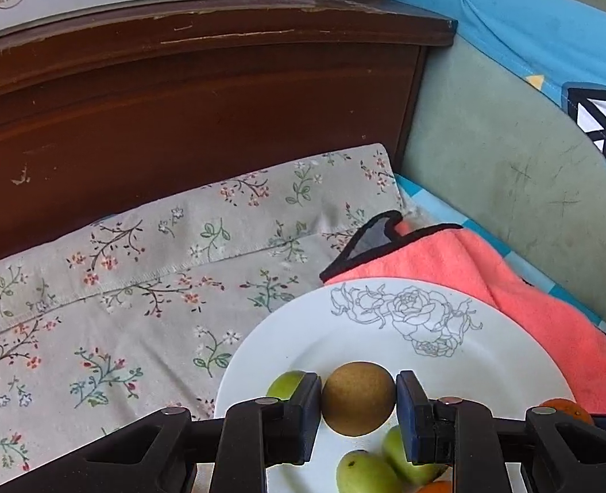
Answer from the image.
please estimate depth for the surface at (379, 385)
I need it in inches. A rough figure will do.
6 in
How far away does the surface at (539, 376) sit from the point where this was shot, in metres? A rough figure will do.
0.22 m
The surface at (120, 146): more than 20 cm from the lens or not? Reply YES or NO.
YES
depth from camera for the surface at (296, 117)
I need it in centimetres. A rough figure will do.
36 cm
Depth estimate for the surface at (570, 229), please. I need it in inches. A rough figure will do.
13 in
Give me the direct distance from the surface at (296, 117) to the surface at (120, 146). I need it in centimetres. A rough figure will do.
15 cm
